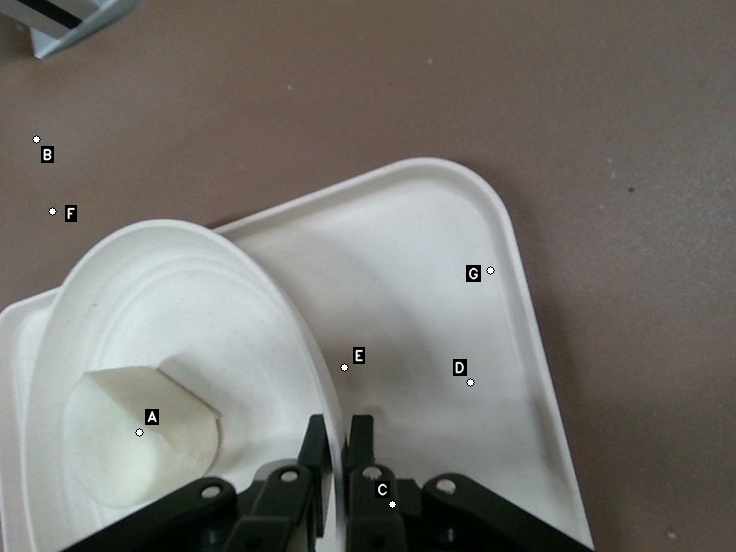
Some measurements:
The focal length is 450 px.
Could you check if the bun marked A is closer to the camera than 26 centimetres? Yes.
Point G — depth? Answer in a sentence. From the lens, point G is about 15.5 centimetres away.
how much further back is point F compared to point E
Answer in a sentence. The depth gap between point E and the farther point F is 7.8 centimetres.
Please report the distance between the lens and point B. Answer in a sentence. In camera coordinates, point B has a depth of 26.0 centimetres.
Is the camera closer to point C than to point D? Yes.
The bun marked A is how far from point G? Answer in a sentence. As the crow flies, point G to the bun marked A is 13.7 centimetres.
